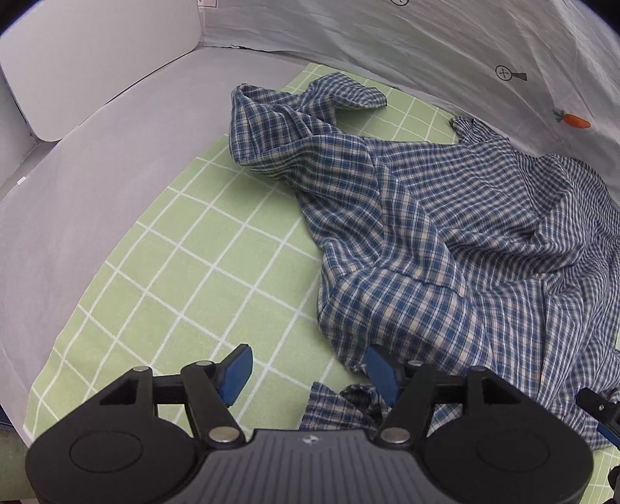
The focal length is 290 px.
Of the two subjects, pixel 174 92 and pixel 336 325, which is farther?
pixel 174 92

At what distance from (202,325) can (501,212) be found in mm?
302

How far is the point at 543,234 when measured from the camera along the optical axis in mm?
252

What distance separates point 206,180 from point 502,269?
11.64 inches

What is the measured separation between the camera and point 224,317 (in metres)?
0.196

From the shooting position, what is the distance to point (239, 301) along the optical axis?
0.202m

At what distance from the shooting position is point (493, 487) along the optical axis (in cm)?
3.6

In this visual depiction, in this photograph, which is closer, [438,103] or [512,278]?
[512,278]

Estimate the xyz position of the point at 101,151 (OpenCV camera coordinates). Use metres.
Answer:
(-0.254, -0.158, 0.260)

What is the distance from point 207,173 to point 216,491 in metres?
0.264

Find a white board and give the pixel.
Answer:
(97, 70)

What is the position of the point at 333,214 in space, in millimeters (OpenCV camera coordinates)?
(19, -54, 232)

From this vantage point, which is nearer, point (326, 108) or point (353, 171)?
point (353, 171)

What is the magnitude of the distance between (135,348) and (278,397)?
0.108 metres

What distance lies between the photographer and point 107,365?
168 millimetres

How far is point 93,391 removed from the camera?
0.158 meters

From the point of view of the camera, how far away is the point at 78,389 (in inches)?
6.15

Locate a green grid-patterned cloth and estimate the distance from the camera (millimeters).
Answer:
(186, 271), 207 millimeters

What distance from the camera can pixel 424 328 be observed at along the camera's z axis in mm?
166
